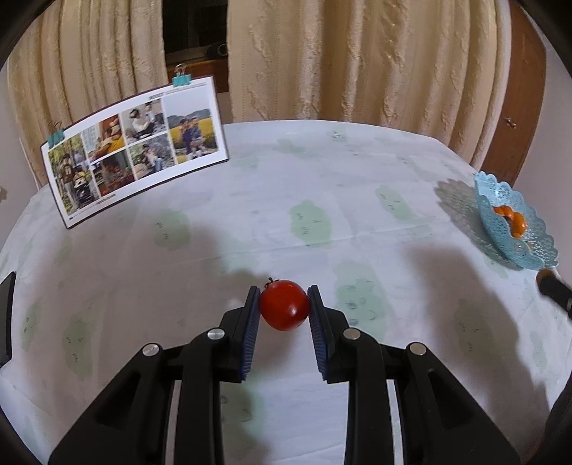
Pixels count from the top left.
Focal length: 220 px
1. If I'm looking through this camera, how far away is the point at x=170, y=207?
9.7 inches
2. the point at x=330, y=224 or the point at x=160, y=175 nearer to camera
the point at x=330, y=224
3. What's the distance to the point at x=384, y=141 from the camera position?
16.2 inches
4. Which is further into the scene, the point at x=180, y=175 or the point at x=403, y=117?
the point at x=403, y=117
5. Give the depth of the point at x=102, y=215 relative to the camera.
9.3 inches
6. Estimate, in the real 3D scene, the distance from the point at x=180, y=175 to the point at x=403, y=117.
33.0 inches
